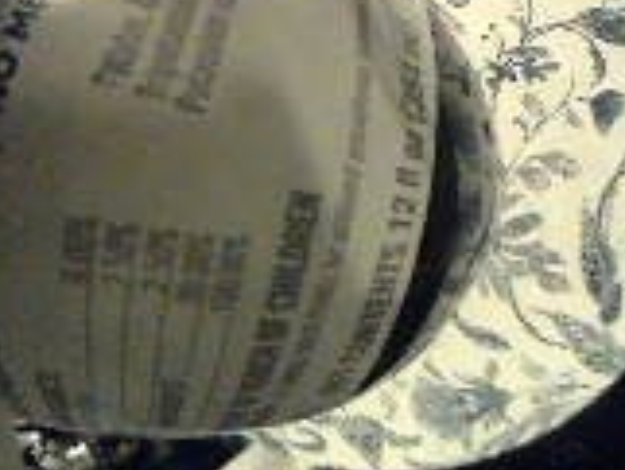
whether the point at (x=452, y=374) is farther from the viewer than the point at (x=526, y=320)
Yes or no? -> yes
The point at (x=479, y=390) is how far from the camera? -> About 23.0 cm.
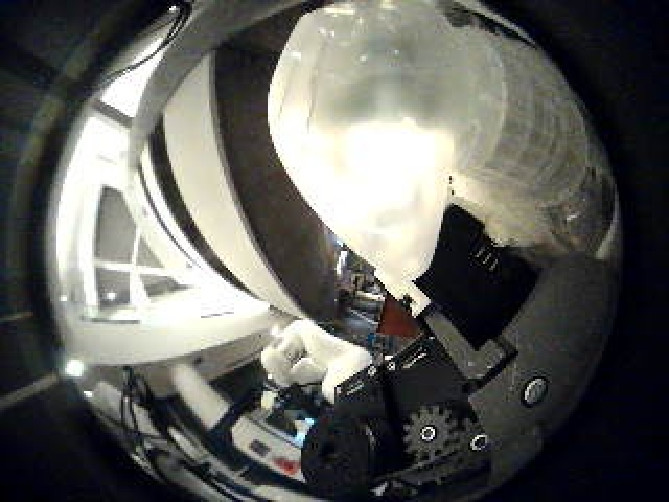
whether the point at (x=274, y=358) is farther from the viewer than the point at (x=243, y=113)
Yes or no? -> no
The point at (x=241, y=214) is how far from the camera? -> About 142.2 cm.
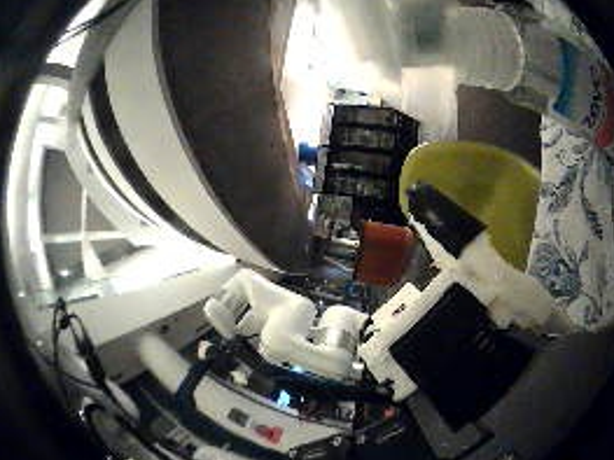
whether the point at (x=288, y=190) is farther from the viewer than the point at (x=398, y=241)
Yes or no? -> yes
The point at (x=271, y=178) is how far from the camera? -> About 254.3 cm.
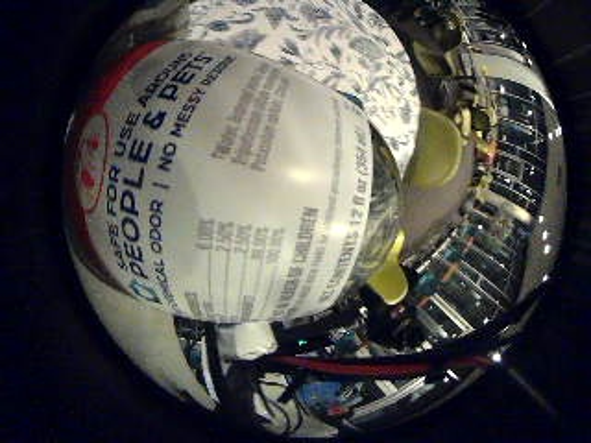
whether the point at (x=423, y=128) is farther from the viewer than the point at (x=366, y=87)
Yes or no? -> yes
The point at (x=366, y=96) is how far from the camera? -> About 32.9 cm.
